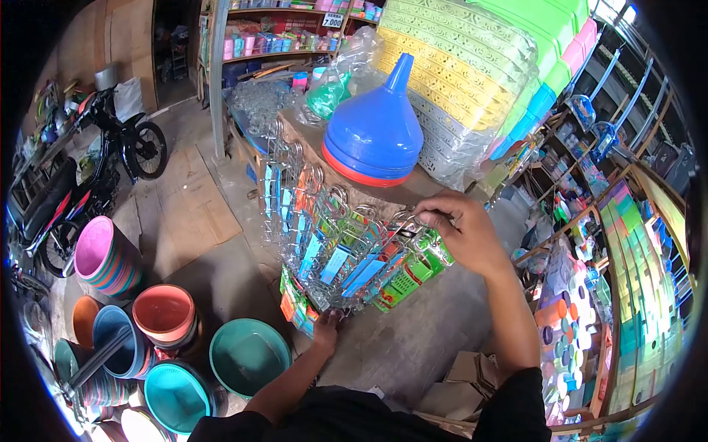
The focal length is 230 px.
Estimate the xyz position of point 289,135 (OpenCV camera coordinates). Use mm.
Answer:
(-117, -155, 369)

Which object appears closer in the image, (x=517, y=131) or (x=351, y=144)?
(x=351, y=144)

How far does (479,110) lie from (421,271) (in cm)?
35.1

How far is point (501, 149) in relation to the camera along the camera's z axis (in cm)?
48.5

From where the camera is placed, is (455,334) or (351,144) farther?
(455,334)

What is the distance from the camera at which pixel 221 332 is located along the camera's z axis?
2.655 feet

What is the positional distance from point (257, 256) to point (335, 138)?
132.7cm

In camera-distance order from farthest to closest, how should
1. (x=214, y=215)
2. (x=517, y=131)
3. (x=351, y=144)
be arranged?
(x=214, y=215)
(x=517, y=131)
(x=351, y=144)

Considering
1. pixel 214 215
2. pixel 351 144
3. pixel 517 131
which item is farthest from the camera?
pixel 214 215

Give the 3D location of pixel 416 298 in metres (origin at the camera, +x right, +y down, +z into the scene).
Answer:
(0.467, 0.576, 1.644)

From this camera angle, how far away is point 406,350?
1382 millimetres

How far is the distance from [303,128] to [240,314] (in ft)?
4.150

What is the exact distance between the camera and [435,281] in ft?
5.807

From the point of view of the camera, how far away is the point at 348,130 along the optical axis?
0.943 feet

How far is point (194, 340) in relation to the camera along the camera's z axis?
82.1cm

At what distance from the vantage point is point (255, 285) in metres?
1.323

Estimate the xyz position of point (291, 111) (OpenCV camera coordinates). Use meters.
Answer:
(-0.117, -0.204, 0.367)

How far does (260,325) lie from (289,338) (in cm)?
59.2

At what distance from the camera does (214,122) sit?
1.386 m

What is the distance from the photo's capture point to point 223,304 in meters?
1.175

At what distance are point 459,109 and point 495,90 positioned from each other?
0.207ft

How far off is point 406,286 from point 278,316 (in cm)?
112.2
